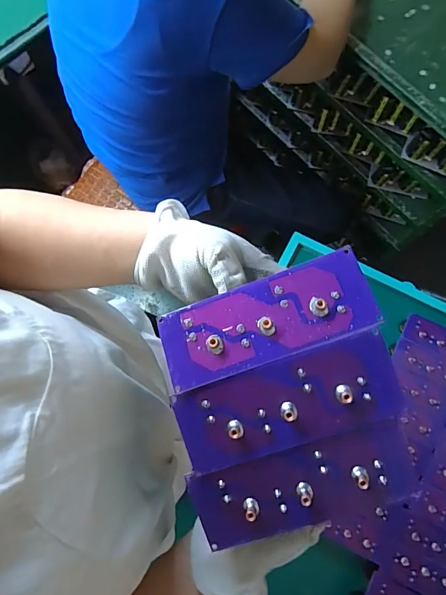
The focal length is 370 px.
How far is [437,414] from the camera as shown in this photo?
2.263 feet

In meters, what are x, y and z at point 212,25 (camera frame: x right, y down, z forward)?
(-0.014, -0.370, 0.508)

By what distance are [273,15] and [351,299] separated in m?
0.504

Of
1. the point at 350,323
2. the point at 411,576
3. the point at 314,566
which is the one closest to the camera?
the point at 350,323

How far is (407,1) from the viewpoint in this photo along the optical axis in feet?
2.277

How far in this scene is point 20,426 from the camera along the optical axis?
0.175m

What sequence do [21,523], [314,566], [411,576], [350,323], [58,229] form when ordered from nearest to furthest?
[21,523] → [350,323] → [58,229] → [411,576] → [314,566]

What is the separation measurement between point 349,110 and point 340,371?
71.6cm

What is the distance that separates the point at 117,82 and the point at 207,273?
0.465m

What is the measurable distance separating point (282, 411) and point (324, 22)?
0.688 m

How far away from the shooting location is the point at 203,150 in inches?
30.77

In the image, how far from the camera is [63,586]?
172mm

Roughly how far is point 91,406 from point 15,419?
45 mm

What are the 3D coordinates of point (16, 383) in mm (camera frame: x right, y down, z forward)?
(-100, 42, 182)

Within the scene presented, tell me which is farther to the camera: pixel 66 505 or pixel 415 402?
pixel 415 402

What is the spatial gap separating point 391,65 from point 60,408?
0.760m

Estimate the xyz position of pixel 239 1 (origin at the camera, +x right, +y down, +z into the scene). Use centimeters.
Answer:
(2.3, -39.7, 50.1)

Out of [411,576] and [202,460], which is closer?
[202,460]

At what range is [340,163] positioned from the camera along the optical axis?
971 mm

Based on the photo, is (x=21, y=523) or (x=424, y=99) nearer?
(x=21, y=523)

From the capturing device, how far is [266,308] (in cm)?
24.3

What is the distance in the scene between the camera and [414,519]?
0.647 m

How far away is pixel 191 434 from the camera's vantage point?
0.791ft
